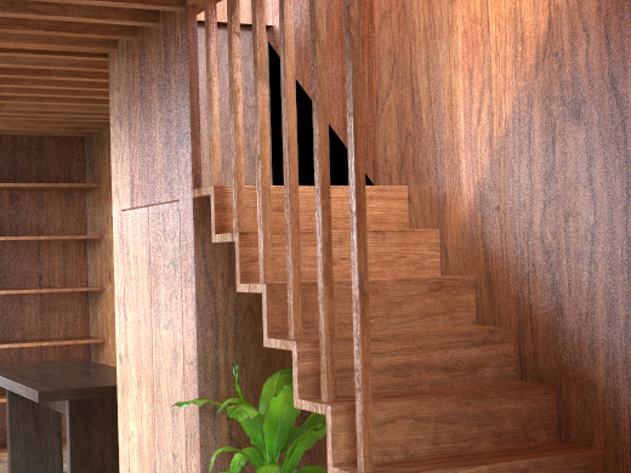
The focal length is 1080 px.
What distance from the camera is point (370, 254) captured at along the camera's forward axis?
3938mm

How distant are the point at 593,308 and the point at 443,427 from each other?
59cm

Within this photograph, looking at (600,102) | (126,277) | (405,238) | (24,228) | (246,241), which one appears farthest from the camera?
(24,228)

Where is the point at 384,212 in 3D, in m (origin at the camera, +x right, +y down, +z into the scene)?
(0.26, -0.09, 4.21)

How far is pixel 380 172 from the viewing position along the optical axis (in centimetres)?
444

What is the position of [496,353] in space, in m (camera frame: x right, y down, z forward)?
(0.61, 0.40, 3.69)

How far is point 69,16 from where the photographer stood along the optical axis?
13.7 ft

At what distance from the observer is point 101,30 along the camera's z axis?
14.8 ft

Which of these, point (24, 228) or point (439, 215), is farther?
point (24, 228)

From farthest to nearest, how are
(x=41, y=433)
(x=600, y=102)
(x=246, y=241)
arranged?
(x=41, y=433)
(x=246, y=241)
(x=600, y=102)

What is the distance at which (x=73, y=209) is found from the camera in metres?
8.05

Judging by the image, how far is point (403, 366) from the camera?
351 centimetres

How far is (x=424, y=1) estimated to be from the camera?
13.6 ft

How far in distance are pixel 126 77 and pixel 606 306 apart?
237 centimetres

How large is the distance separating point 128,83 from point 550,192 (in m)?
2.02

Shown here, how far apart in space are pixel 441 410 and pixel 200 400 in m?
0.91

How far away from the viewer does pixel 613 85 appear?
10.8 feet

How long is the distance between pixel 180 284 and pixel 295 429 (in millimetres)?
761

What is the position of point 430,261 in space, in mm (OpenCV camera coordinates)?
(424, 93, 4063)

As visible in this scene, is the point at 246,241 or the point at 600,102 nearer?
the point at 600,102

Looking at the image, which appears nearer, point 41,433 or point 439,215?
point 439,215

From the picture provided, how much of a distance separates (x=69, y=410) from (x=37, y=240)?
109 inches

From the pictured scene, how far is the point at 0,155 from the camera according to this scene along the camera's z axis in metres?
7.79
